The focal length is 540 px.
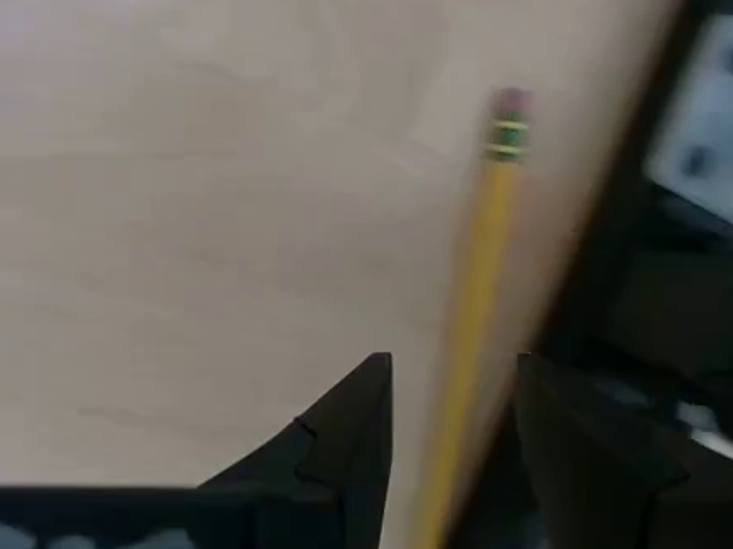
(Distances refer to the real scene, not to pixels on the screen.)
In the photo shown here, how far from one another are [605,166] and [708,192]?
0.031 m

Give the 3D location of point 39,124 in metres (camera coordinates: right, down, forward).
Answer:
(-0.074, -0.034, 0.126)

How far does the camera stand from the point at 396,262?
0.159m

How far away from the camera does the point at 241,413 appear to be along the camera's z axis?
0.158m

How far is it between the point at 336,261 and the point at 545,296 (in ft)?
0.239

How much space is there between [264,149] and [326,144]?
16mm

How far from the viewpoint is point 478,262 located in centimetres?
16.6

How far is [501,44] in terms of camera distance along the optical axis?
0.493 feet

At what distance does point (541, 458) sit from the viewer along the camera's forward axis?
86mm

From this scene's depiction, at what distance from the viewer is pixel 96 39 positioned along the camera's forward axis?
12.4 centimetres

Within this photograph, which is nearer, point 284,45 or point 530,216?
point 284,45

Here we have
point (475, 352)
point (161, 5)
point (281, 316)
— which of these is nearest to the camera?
point (161, 5)

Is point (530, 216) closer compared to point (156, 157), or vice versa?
point (156, 157)

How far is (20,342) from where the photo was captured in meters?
0.136

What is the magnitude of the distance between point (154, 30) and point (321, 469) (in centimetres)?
11.1

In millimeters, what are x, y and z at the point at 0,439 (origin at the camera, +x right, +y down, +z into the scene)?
(-93, 42, 141)

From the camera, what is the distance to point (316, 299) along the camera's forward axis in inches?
6.10

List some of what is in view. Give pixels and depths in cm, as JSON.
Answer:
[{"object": "yellow pencil", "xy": [478, 279], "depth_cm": 16.8}, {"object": "black frame rail", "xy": [698, 312], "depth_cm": 14.5}]
